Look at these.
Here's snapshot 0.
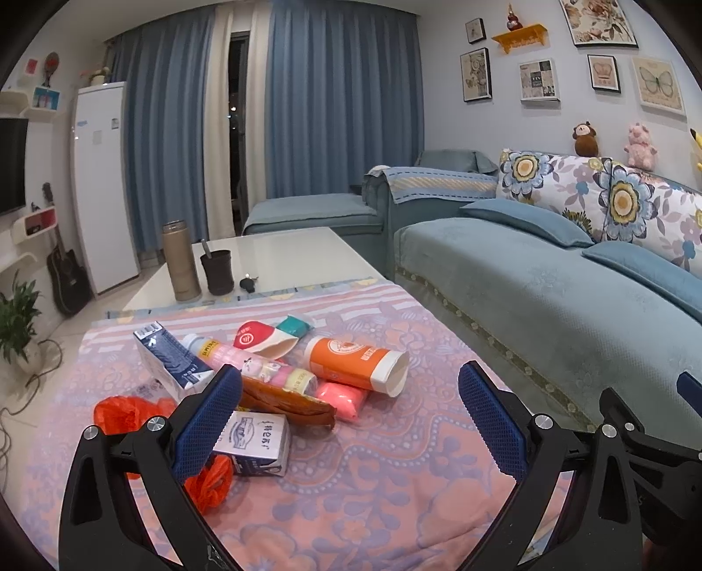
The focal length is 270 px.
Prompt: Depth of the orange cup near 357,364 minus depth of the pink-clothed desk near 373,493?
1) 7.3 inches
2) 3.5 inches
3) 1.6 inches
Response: 2) 3.5 inches

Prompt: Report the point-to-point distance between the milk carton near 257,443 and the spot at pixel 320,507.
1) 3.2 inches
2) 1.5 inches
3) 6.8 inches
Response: 1) 3.2 inches

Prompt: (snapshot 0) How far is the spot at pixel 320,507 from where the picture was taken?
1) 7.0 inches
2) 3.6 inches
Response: 1) 7.0 inches

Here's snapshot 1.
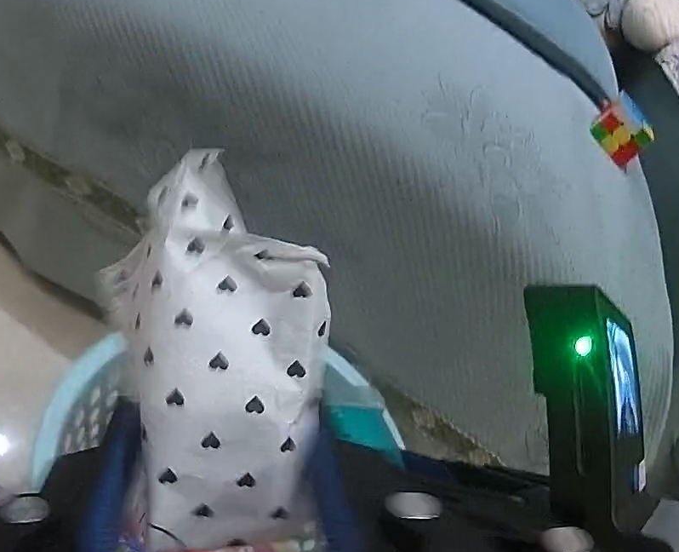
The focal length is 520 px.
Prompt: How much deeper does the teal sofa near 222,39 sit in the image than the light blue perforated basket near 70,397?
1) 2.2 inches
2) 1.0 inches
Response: 1) 2.2 inches

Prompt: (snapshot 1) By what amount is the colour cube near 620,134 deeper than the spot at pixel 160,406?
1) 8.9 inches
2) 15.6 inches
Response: 2) 15.6 inches

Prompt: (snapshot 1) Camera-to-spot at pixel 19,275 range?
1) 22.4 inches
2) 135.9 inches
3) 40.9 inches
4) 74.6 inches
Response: 1) 22.4 inches

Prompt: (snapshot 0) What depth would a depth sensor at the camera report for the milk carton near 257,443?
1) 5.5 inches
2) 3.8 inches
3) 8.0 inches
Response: 3) 8.0 inches

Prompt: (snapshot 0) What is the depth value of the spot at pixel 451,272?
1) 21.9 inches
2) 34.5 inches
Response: 2) 34.5 inches

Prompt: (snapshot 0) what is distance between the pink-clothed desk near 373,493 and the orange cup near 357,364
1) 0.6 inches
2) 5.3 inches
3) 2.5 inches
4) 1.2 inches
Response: 2) 5.3 inches

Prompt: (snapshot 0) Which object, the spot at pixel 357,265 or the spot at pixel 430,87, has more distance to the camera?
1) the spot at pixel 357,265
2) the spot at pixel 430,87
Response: 2) the spot at pixel 430,87

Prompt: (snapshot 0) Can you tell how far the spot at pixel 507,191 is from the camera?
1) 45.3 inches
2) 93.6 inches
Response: 1) 45.3 inches

